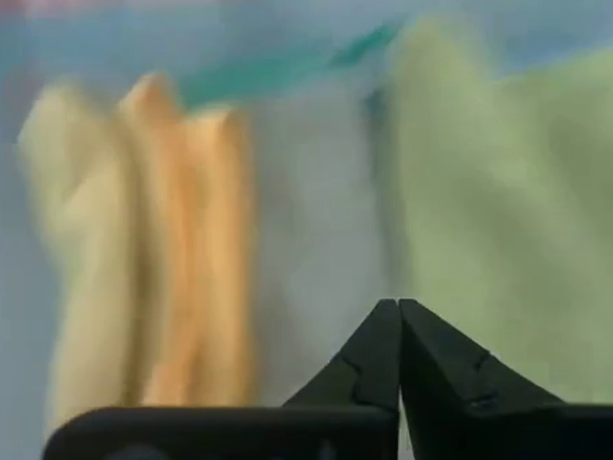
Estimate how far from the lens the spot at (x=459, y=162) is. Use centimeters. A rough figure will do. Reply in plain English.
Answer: 17 centimeters from the camera.
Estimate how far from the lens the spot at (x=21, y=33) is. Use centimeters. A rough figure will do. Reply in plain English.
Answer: 24 centimeters from the camera.
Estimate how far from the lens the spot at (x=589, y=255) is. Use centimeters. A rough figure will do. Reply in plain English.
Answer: 16 centimeters from the camera.
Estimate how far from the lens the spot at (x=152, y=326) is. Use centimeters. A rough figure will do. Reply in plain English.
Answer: 17 centimeters from the camera.
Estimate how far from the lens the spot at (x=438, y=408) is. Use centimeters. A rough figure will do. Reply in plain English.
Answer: 7 centimeters from the camera.
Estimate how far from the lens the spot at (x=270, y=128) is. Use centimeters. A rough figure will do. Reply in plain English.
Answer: 20 centimeters from the camera.
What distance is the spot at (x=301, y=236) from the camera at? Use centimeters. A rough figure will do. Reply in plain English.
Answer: The spot at (x=301, y=236) sits about 19 centimeters away.
